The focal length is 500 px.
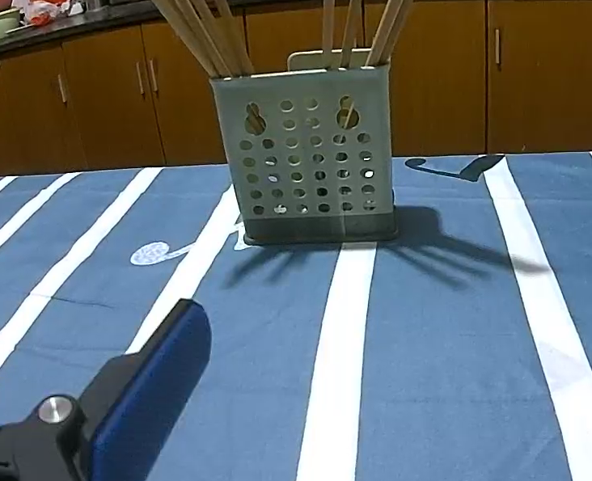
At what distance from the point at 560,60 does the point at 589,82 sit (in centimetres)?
13.6

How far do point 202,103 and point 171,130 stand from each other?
171 mm

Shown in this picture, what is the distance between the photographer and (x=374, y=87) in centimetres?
33.4

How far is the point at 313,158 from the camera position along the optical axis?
1.231 ft

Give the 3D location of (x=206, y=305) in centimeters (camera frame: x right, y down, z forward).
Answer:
(-6.7, 4.8, 36.5)

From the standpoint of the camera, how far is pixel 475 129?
1.518m

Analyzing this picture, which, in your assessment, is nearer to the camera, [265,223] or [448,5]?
[265,223]

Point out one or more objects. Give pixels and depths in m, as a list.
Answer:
- perforated grey-green utensil holder (315, 170): 0.381 m

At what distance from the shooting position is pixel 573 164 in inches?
18.29

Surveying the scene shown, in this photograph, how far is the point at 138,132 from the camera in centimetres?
175.8

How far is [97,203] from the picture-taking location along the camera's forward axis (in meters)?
0.535

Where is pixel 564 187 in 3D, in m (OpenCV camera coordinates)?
(0.257, -0.047, 0.429)

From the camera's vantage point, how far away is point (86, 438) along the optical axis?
7.6 centimetres

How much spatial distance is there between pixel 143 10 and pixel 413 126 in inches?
40.24

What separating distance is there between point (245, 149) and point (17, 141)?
6.465 feet

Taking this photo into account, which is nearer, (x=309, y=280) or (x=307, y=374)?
(x=307, y=374)

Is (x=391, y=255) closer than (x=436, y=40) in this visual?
Yes

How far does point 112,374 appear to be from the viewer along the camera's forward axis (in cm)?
9.2
